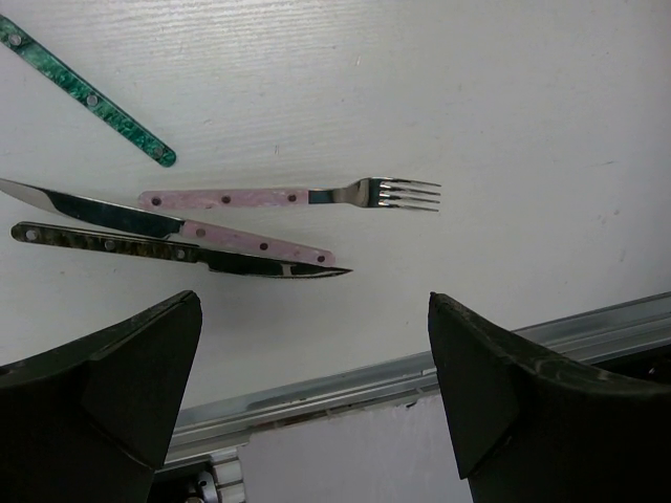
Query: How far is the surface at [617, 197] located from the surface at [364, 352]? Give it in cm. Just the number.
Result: 27.8
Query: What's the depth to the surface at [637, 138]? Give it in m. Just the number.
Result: 0.365
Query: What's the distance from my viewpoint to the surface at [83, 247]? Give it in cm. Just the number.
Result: 27.5
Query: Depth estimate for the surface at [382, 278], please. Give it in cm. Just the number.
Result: 34.9
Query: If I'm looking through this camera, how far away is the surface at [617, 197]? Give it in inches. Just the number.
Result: 15.1
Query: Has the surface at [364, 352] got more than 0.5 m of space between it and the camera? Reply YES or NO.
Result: NO
